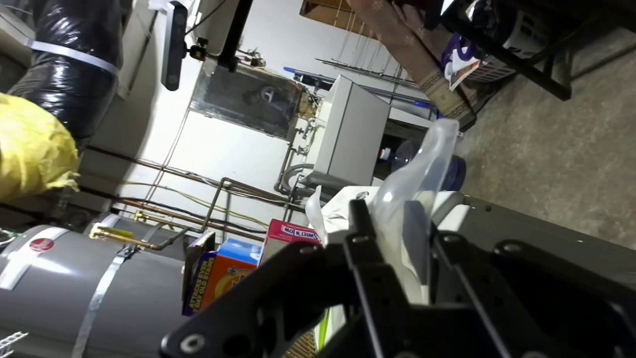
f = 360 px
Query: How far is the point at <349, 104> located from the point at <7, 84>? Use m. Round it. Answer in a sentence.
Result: The vector from the point at <349, 104> to the point at <7, 84> has a length of 2.0 m.
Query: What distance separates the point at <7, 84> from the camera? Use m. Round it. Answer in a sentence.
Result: The estimated depth of the point at <7, 84> from the camera is 2.2 m.
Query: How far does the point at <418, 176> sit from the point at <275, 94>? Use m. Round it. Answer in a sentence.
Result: The point at <275, 94> and the point at <418, 176> are 2.8 m apart.
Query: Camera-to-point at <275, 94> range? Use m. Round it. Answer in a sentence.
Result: The z-distance from the camera to the point at <275, 94> is 2.8 m.
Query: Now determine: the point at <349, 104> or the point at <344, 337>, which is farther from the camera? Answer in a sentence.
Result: Checking the point at <349, 104> against the point at <344, 337>, the farther from the camera turns out to be the point at <349, 104>.
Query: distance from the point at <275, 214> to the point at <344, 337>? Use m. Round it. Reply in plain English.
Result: Straight-line distance, the point at <275, 214> to the point at <344, 337>: 2.6 m.
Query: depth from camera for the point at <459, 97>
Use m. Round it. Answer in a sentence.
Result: The distance from the camera to the point at <459, 97> comes out to 2.4 m.
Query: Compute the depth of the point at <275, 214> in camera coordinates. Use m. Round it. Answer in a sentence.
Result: Relative to the camera, the point at <275, 214> sits at a depth of 2.7 m.
